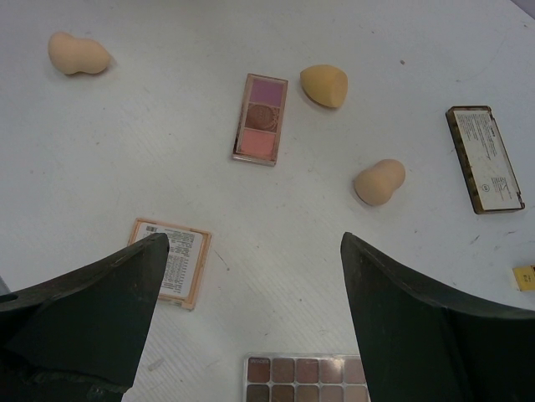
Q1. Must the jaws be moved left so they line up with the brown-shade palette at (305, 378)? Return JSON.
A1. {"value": false}

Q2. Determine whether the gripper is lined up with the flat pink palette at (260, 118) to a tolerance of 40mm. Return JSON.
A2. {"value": false}

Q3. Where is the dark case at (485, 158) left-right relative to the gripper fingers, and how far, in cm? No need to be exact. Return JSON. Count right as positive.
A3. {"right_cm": 25}

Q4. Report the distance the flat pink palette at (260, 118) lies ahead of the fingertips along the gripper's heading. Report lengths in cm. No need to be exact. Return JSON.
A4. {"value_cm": 21}

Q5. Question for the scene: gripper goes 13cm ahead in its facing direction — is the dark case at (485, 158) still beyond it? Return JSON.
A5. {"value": true}

